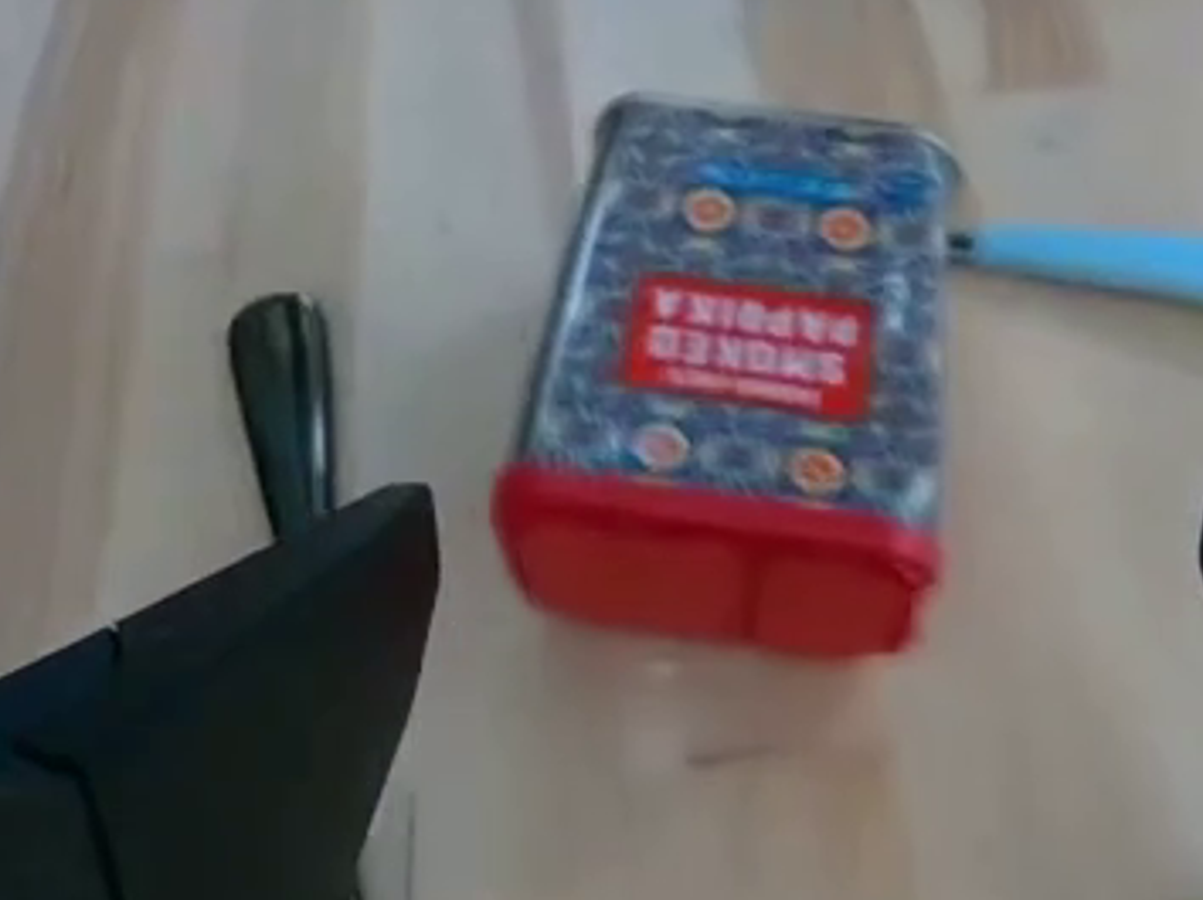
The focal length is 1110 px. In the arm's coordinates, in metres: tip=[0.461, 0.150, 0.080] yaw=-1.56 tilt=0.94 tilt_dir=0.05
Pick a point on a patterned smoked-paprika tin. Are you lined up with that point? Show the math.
Patterned smoked-paprika tin: pixel (715, 500)
Spot straight below the gripper: (830, 754)
Gap right in the picture ≈ -0.017 m
Gap up in the picture ≈ 0.022 m
Picture right, in the arm's axes = (cos(yaw), sin(yaw)) = (cos(-1.56), sin(-1.56)) = (0.011, -1.000)
Picture up, in the arm's axes = (-sin(yaw), cos(yaw)) = (1.000, 0.011)
Move = gap right × picture right + gap up × picture up = -0.017 × (0.011, -1.000) + 0.022 × (1.000, 0.011) = (0.022, 0.017) m
Goal = tip + move = (0.461, 0.150) + (0.022, 0.017) = (0.483, 0.167) m
Distance to move = √(0.022² + 0.017²) = 0.028 m
Lined up (within 0.02 m)? 0.028 ≥ 0.02, so no
